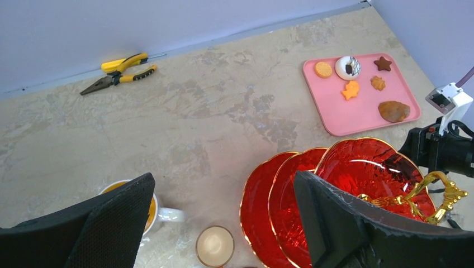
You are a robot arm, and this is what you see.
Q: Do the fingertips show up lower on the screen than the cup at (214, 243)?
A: Nope
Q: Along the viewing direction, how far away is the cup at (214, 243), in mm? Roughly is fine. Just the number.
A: 410
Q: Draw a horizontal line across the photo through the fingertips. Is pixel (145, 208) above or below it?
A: Below
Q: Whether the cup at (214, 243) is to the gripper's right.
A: Nope
